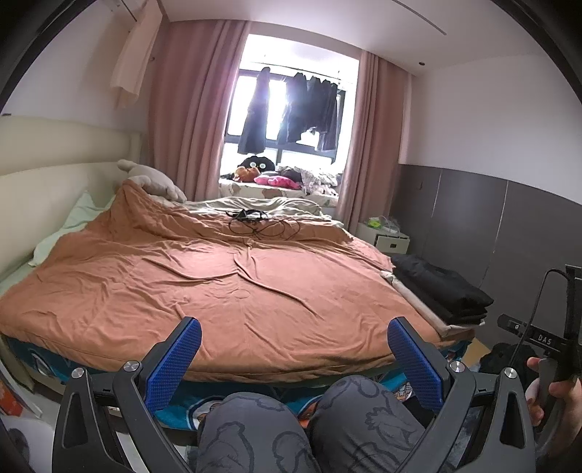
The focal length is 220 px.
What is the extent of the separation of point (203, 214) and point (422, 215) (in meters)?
1.887

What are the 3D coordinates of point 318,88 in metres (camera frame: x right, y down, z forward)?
(0.275, -1.820, 1.991)

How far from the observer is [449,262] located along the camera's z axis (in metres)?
1.553

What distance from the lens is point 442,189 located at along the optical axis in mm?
1641

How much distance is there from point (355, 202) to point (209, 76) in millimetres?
1826

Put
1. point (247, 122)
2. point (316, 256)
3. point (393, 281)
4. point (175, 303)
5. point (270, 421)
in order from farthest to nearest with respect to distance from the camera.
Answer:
point (247, 122) > point (316, 256) > point (393, 281) > point (175, 303) > point (270, 421)

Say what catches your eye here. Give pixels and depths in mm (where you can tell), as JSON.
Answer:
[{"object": "bed", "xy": [32, 189]}, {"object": "orange duvet", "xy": [203, 276], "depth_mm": 713}, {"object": "window", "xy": [276, 109]}]

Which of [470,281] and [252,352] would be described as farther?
[470,281]

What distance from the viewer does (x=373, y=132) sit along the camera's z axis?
1.912m

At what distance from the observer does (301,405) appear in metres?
0.475

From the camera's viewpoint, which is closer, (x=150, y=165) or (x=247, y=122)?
(x=150, y=165)

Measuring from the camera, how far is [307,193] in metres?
2.114

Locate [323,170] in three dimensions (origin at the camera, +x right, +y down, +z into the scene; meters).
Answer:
(0.345, -0.923, 2.395)

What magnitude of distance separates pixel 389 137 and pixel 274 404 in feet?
8.042

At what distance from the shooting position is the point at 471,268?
1327mm

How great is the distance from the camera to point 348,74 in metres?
2.034

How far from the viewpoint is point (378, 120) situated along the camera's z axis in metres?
1.859

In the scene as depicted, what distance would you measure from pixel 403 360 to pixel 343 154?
299.6 centimetres
